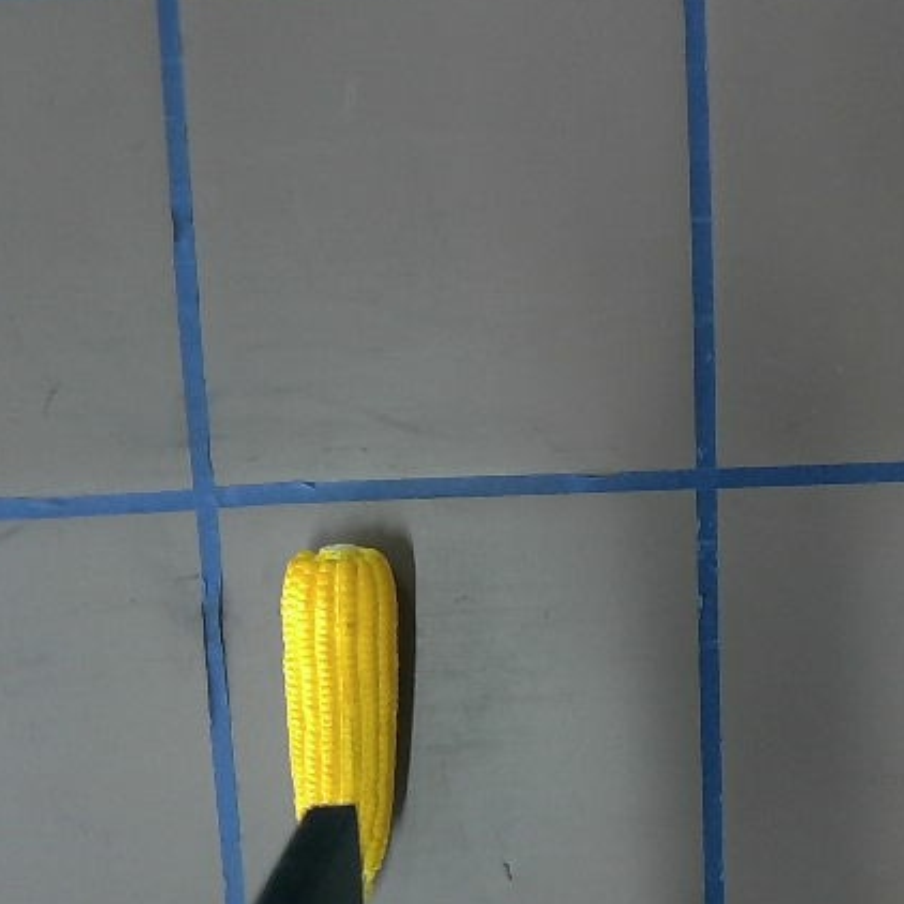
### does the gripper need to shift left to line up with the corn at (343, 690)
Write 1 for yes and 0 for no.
1

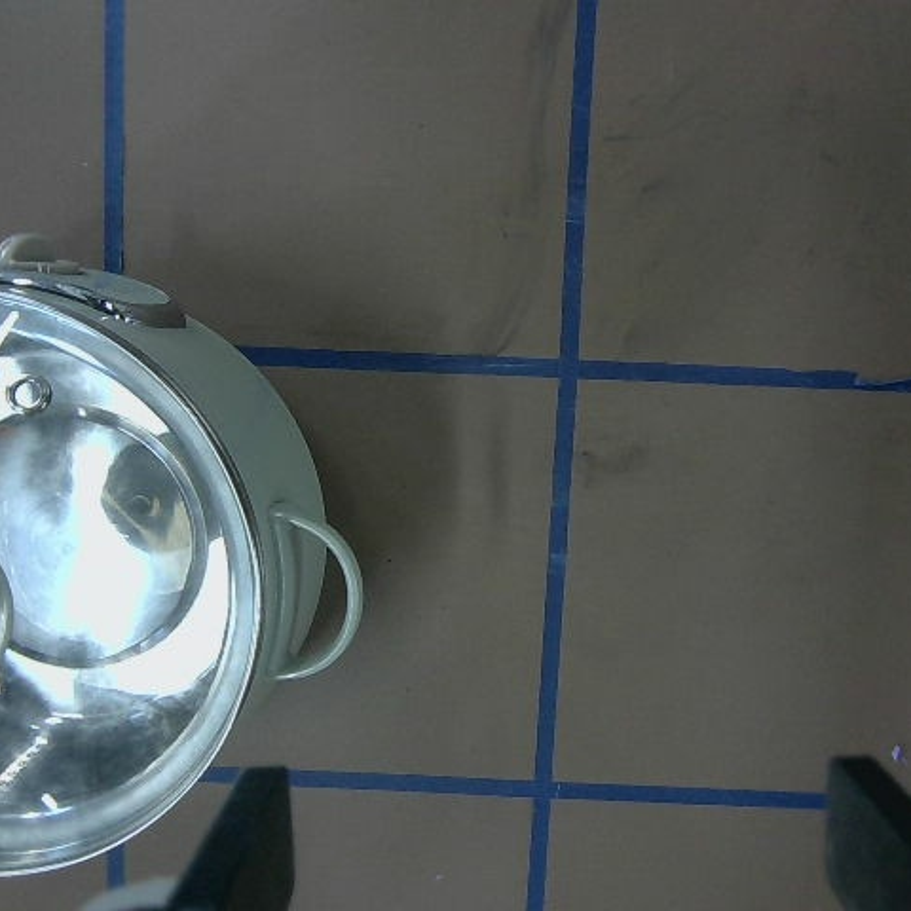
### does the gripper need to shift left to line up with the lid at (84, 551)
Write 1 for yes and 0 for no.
1

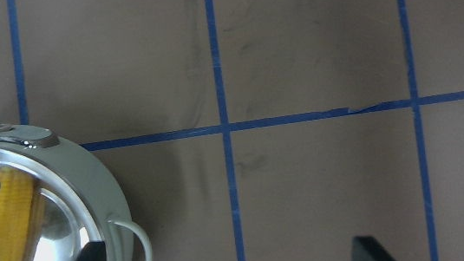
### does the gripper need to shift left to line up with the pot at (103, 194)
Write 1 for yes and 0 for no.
1

